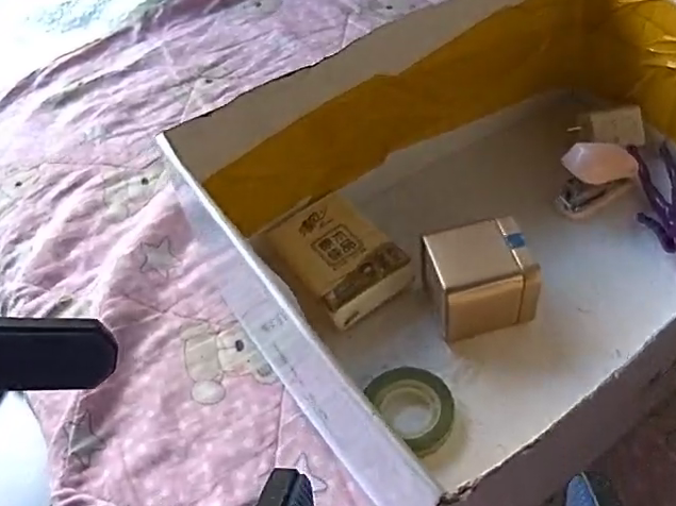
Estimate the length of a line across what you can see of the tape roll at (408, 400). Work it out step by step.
Actual size ≈ 4.7 cm
Edge pixels: (388, 371), (445, 438)
Apparent size = √((445 − 388)² + (438 − 371)²) = 88 px
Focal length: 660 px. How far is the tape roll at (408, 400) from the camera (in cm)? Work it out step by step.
Distance from the camera = focal length × actual size / apparent size = 660 × 4.7 / 88 = 35.2 cm
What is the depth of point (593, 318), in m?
0.37
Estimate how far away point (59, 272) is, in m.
0.39
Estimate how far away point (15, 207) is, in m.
0.43
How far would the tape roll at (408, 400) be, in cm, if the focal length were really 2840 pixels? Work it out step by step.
Distance from the camera = focal length × actual size / apparent size = 2840 × 4.7 / 88 = 151.7 cm
